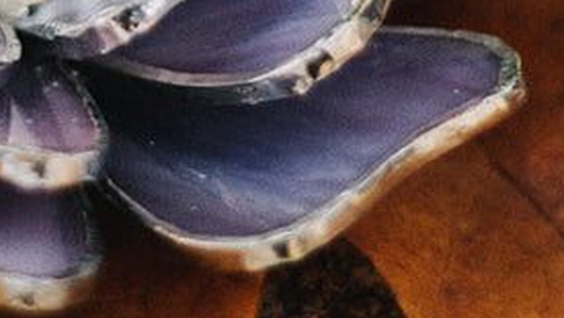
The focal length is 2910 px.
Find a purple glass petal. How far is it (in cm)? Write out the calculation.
Location: (298, 142)
Edges: (117, 193), (517, 81)
Span in the image = √((517 - 117)² + (193 - 81)²) = 415 px
Real span ≈ 3.7 cm
Depth = focal length · real span / span in the image = 2910 · 3.7 / 415 = 25.9 cm
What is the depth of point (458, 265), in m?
0.27
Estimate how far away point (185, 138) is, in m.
0.26
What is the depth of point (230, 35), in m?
0.26
